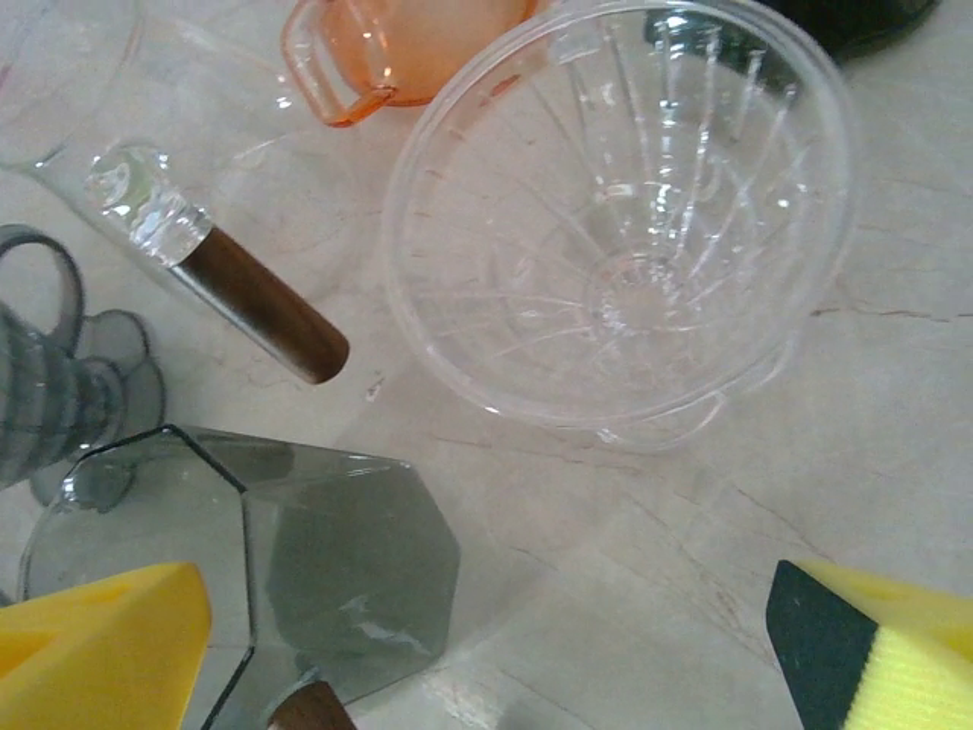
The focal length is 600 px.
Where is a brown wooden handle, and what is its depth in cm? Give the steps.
Pixel: (221, 272)
Edges: (195, 250), (338, 371)
Size in the image = √((338 − 195)² + (371 − 250)²) = 187 px
True size ≈ 6.0 cm
Depth = focal length × true size / size in the image = 600 × 6.0 / 187 = 19.3 cm
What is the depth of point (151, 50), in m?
0.373
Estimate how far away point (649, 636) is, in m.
0.180
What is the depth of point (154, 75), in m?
0.365
